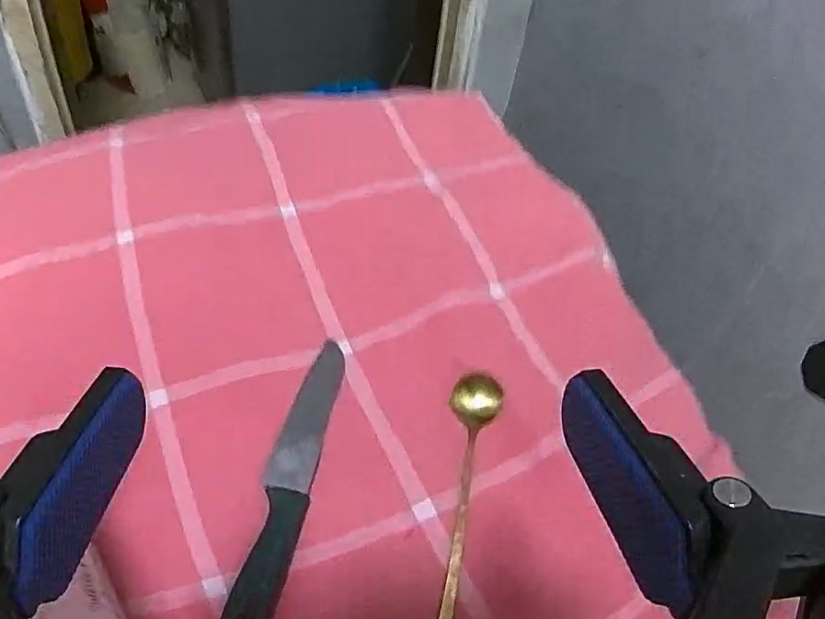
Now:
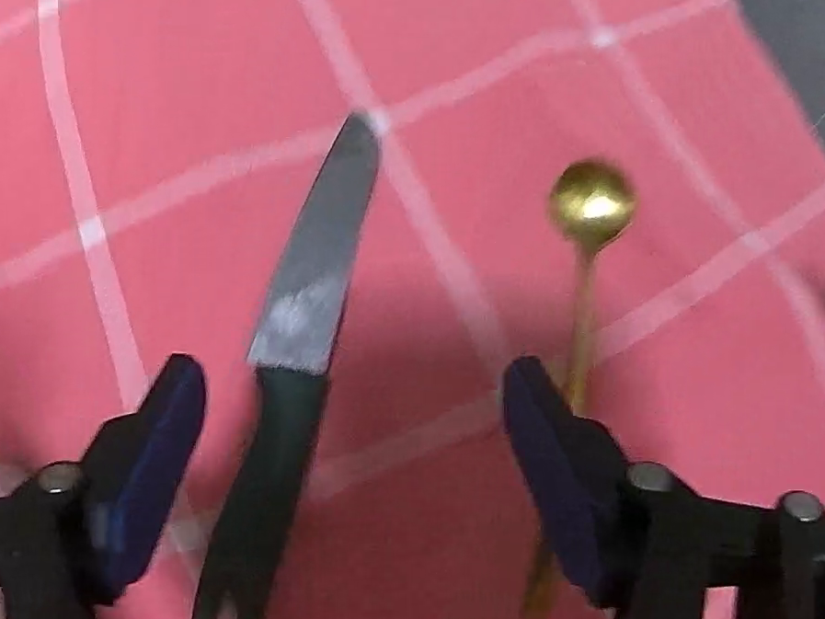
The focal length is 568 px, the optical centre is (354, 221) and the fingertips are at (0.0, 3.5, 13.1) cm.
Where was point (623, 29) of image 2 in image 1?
[510, 284]
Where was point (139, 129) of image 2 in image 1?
[191, 336]
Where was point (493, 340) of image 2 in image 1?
[411, 480]
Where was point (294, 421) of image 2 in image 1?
[288, 521]
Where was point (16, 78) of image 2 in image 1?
[101, 285]
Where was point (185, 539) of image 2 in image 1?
[213, 589]
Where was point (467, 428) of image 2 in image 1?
[395, 529]
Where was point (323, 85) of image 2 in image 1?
[310, 321]
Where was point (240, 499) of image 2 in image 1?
[251, 567]
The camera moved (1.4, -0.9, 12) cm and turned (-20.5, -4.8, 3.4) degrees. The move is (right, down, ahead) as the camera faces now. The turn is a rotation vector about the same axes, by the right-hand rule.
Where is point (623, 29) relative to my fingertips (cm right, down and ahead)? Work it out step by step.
Match in image 1: (510, 284)
Lens distortion: too large to triangulate
Estimated depth: about 21.0 cm
Right of the camera: about 11.3 cm
Down from the camera: about -8.1 cm
Offset = (right, down, depth) - fingertips = (11.3, -8.1, 21.0) - (0.0, 3.5, 13.1) = (11.3, -11.6, 7.9) cm
Between the fingers? no
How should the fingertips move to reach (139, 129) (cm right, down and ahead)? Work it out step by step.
Match in image 1: (191, 336)
Lens distortion: small
With the camera's turn undone = (191, 336) rotated by (20.5, 4.8, -3.4) degrees = (244, 138)
Shift in x = 244 - 139 = 105 px
Pixels from centre = 244 - 354 = -110 px
Depth = (focal length * move right - pixels from centre * move ahead) / shift = (568 * 1.4 - (-110) * 12) / 105 = (795.2 - (-1320)) / 105 = 2115.2 / 105 = 20.1 cm
Right of the camera: about -8.2 cm
Down from the camera: about -3.5 cm
Offset = (right, down, depth) - fingertips = (-8.2, -3.5, 20.1) - (0.0, 3.5, 13.1) = (-8.2, -7.0, 7.0) cm
Between the fingers? no
